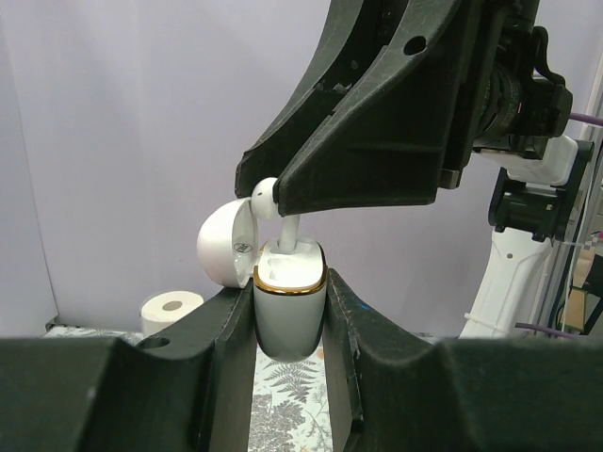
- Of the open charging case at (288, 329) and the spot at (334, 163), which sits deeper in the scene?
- I think the spot at (334, 163).
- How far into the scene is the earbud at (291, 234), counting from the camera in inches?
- Looks like 4.9 in.
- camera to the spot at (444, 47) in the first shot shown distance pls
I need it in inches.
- It's about 5.3 in away.
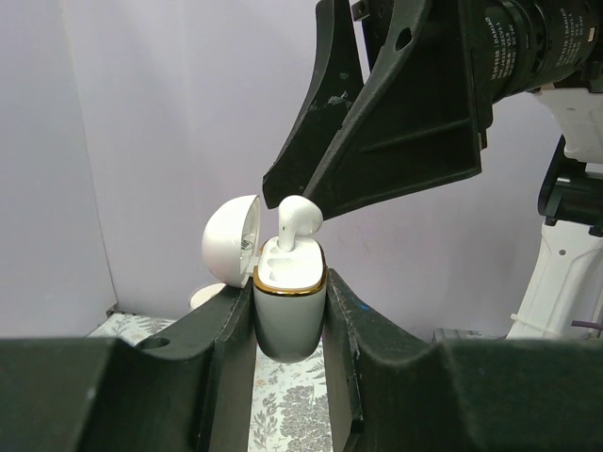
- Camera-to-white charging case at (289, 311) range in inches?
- Estimated at 4.2 in.
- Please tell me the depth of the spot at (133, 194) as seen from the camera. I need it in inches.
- Maybe 31.4 in.
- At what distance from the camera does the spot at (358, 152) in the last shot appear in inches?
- Somewhere near 6.0 in.
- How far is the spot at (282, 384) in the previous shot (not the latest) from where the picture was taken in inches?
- It's 25.4 in away.
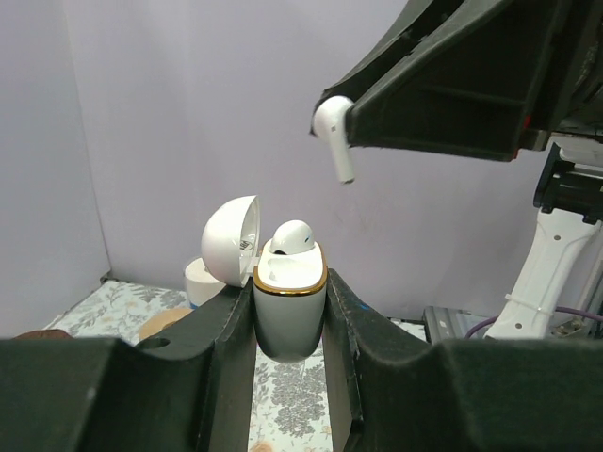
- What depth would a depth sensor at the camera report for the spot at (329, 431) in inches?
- The depth is 20.3 in.
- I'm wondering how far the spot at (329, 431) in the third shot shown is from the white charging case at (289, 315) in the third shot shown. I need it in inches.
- 19.1 in or so.
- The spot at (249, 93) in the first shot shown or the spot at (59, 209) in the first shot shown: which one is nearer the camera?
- The spot at (249, 93) in the first shot shown is the nearer one.
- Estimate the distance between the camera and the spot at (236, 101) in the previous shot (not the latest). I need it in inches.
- Roughly 27.0 in from the viewpoint.
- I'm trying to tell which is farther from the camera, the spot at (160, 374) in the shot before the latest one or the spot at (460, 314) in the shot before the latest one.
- I think the spot at (460, 314) in the shot before the latest one.
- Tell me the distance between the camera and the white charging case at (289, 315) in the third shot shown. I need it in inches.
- Its depth is about 4.2 in.
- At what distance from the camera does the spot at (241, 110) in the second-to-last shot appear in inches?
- Somewhere near 27.2 in.
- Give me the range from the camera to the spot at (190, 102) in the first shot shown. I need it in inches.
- Around 26.2 in.
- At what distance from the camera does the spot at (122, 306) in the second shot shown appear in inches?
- Somewhere near 35.9 in.
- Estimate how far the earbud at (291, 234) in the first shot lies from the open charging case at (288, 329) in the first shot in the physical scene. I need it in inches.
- Looks like 1.3 in.
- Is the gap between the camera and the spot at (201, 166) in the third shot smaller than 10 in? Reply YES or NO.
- NO
